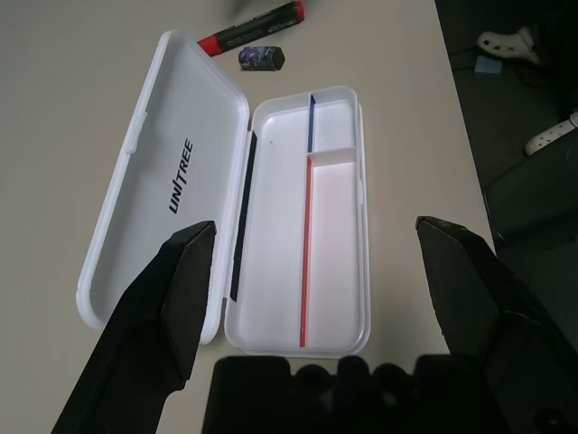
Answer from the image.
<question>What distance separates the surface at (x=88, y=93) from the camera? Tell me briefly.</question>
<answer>The surface at (x=88, y=93) sits about 40.9 cm away.</answer>
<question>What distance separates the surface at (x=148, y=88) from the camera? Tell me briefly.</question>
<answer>The surface at (x=148, y=88) sits about 20.4 cm away.</answer>
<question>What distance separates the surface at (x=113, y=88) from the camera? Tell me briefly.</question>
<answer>The surface at (x=113, y=88) sits about 39.9 cm away.</answer>
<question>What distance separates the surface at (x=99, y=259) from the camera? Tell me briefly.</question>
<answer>The surface at (x=99, y=259) sits about 16.4 cm away.</answer>
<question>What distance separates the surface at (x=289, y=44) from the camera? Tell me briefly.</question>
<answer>The surface at (x=289, y=44) sits about 34.7 cm away.</answer>
